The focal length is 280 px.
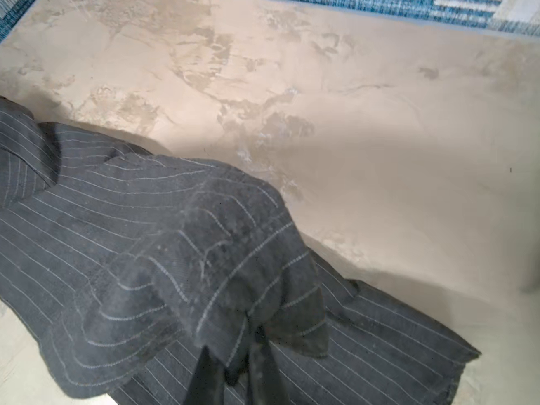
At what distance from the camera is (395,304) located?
24.5 cm

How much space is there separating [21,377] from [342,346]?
1.113 ft

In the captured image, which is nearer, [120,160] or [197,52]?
[120,160]

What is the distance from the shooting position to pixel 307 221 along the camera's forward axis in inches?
12.20

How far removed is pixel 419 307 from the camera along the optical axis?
0.278 metres

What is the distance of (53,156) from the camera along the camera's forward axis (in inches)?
13.34

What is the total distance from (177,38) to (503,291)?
19.35 inches

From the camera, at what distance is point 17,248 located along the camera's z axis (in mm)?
279

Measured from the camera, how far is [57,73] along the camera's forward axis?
1.383 feet

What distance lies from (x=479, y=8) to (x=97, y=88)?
0.537m

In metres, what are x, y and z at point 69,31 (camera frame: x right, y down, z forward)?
(-0.371, -0.294, 0.452)

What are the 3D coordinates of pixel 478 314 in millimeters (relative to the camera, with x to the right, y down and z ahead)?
(178, 89, 274)

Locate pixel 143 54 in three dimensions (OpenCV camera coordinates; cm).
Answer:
(-20.4, -22.3, 41.2)

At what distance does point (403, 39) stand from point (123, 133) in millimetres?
394

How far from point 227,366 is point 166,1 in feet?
1.806

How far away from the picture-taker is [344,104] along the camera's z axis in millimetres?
349

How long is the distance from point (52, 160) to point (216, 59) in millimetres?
263

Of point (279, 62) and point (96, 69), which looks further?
point (96, 69)

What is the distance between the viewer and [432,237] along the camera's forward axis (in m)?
0.295

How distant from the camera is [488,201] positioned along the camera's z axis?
301 millimetres

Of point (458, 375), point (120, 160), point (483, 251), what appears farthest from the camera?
point (120, 160)

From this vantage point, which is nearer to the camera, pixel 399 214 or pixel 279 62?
pixel 399 214

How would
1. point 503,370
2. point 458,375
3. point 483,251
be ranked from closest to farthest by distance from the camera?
point 458,375 < point 503,370 < point 483,251
